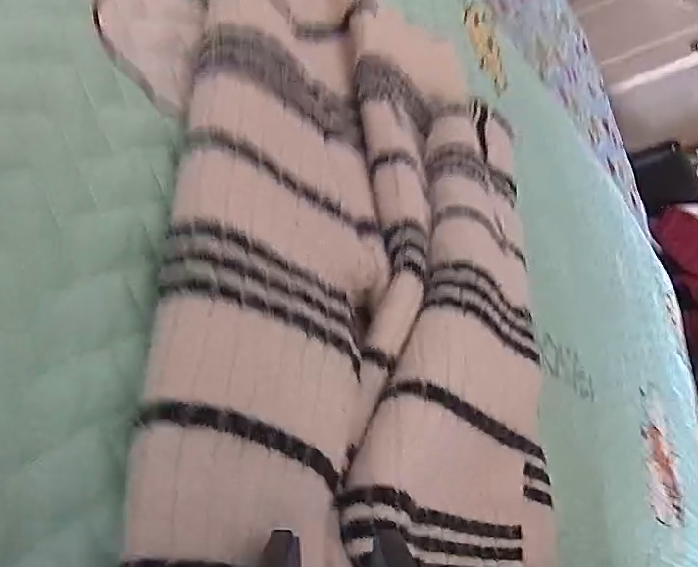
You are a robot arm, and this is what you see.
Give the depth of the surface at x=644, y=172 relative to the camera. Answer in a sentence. I'd estimate 1.756 m.
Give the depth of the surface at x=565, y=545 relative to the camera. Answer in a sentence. I'd estimate 0.384 m.
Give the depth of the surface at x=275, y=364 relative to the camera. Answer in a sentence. I'd estimate 0.188 m.
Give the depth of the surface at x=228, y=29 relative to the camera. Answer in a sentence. I'd estimate 0.242 m.
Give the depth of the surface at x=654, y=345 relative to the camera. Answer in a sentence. I'd estimate 0.821 m.
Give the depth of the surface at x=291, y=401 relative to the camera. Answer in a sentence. I'd estimate 0.186 m.
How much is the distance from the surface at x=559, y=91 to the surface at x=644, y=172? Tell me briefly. Straight line: 0.979 m.
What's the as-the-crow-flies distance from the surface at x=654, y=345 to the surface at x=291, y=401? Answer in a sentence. That's roughly 0.741 m.
